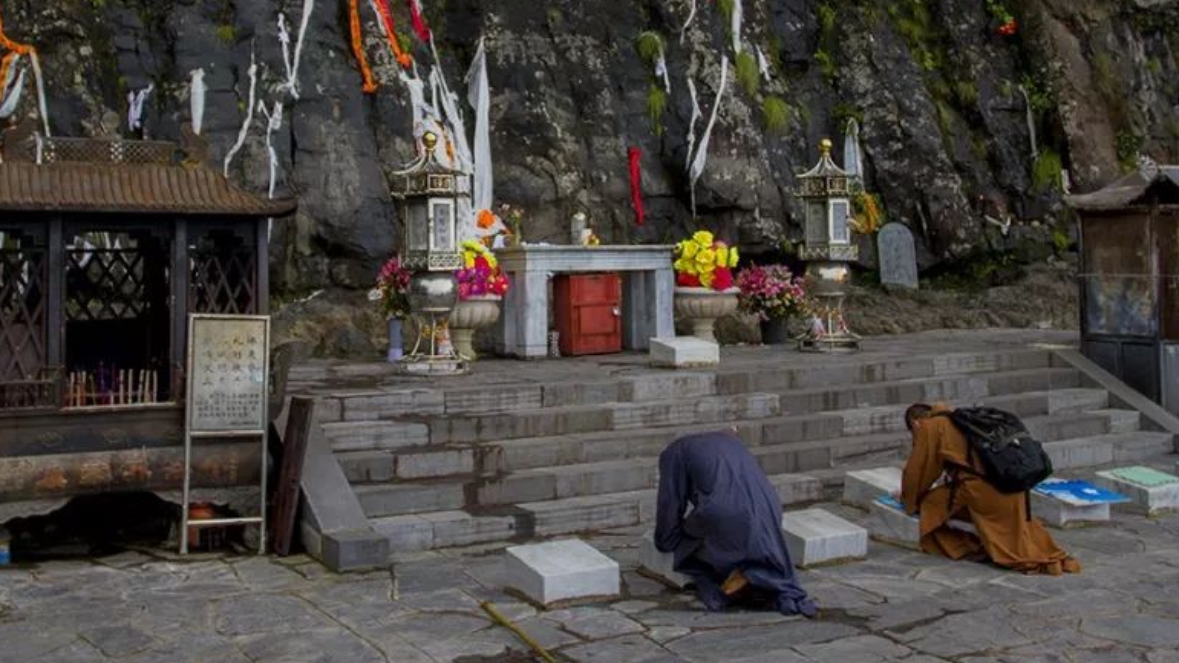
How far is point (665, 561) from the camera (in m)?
6.72
